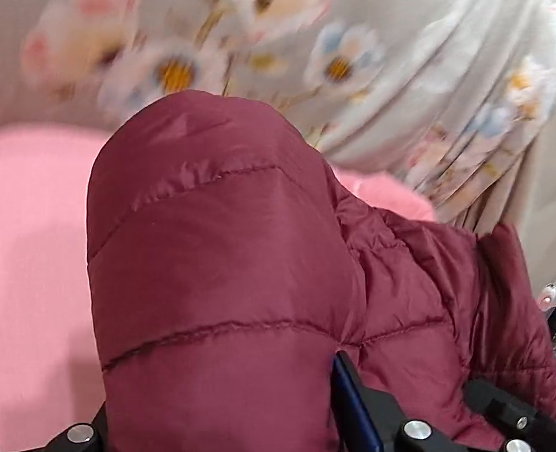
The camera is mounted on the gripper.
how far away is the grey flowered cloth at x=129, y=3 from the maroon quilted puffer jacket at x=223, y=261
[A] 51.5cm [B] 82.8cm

A

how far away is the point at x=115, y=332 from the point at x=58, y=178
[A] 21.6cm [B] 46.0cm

B

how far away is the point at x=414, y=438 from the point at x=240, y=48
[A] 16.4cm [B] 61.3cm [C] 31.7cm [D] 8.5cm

B

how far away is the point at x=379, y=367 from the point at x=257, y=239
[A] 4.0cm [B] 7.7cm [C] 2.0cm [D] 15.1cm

B

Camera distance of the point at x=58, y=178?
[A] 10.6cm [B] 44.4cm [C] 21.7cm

B

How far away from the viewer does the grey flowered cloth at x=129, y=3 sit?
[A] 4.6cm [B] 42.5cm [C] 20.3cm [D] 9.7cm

B

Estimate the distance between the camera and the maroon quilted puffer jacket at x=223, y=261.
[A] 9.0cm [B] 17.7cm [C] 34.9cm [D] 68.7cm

A

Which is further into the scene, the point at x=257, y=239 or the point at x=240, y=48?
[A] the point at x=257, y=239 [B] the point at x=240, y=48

B

